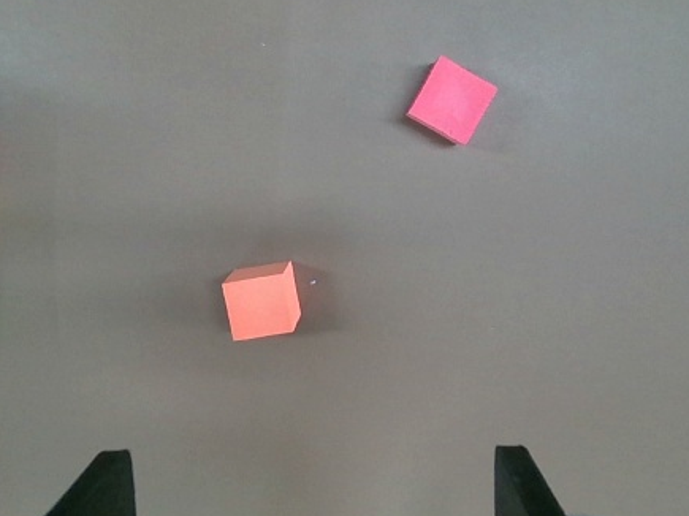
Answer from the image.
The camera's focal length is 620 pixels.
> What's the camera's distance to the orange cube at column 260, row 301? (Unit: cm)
Around 59.8 centimetres
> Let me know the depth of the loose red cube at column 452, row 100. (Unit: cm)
Around 55.5 centimetres
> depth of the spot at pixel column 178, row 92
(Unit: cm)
Around 62.1 centimetres
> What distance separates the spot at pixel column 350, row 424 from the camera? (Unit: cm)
Around 68.3 centimetres
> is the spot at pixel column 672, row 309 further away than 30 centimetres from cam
Yes
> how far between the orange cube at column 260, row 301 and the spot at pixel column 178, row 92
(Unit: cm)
Around 23.0 centimetres
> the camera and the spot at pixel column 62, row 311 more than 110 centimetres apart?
No
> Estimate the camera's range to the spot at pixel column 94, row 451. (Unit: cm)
Around 70.4 centimetres
